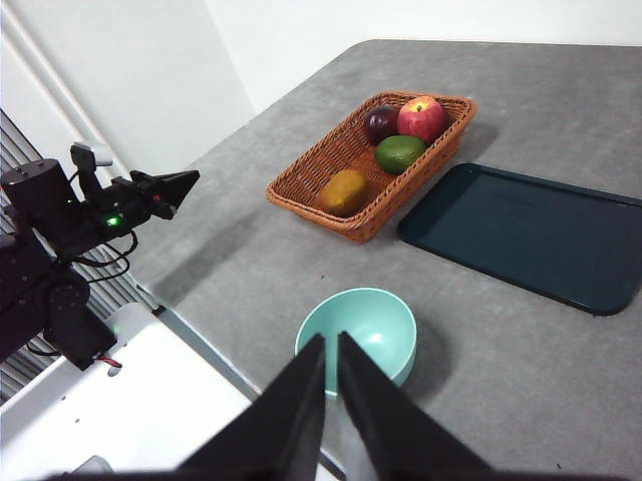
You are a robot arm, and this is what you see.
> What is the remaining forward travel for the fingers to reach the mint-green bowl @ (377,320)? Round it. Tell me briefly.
Something like 12 in.
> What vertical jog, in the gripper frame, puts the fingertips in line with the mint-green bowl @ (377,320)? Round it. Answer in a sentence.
You'd move 7 in down.
